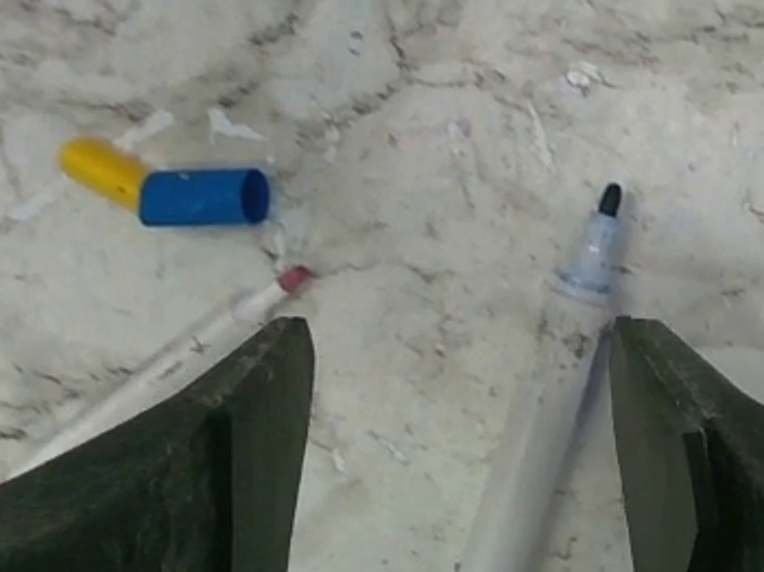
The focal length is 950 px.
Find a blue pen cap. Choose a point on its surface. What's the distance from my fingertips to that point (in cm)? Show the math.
Where the fingertips would meet: pixel (463, 339), depth: about 14.9 cm
Blue pen cap: pixel (188, 195), depth: about 24.0 cm
Forward = object depth - fingertip depth = 24.0 - 14.9 = 9.1 cm
Right of the fingertips: about -7.4 cm
Down from the fingertips: about -2.5 cm
Distance = sqrt(forward^2 + right^2 + down^2) = sqrt(9.1^2 + (-7.4)^2 + (-2.5)^2) = 12.0 cm
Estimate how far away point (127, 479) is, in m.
0.084
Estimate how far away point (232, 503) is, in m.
0.104
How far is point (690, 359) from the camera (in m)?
0.125
